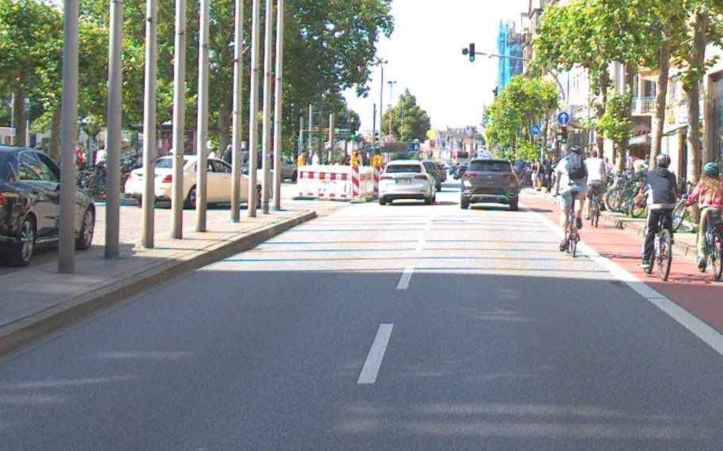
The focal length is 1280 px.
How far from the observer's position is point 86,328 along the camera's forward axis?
12178mm

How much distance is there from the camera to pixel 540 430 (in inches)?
290

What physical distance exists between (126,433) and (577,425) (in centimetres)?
259

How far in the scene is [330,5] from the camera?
74173 millimetres

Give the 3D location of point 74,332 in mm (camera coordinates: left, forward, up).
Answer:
(2509, 11783, -897)

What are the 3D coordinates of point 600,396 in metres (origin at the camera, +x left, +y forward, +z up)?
(-1.57, 8.33, -1.08)

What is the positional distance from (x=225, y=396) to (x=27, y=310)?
4138mm

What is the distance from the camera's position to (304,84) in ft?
254

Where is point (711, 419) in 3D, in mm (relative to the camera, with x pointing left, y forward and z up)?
(-2123, 7649, -1130)

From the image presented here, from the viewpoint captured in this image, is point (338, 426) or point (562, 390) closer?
point (338, 426)

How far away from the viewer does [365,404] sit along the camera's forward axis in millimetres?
8130

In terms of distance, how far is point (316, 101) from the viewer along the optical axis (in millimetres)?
79590

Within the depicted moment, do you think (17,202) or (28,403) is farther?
(17,202)

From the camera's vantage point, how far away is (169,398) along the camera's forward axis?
8577mm

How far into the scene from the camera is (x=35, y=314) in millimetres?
11790

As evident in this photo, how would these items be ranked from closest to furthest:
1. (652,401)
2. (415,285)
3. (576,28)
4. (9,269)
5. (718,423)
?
(718,423) < (652,401) < (415,285) < (9,269) < (576,28)

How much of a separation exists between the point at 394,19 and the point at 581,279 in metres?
60.3

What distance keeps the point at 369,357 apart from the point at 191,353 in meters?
1.47

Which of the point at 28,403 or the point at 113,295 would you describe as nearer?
the point at 28,403

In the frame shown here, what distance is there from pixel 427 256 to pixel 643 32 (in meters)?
17.4

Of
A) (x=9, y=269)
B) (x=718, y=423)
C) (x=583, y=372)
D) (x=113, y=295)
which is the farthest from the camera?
(x=9, y=269)

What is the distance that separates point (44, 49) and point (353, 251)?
20.3m

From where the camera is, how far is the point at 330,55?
74143 millimetres
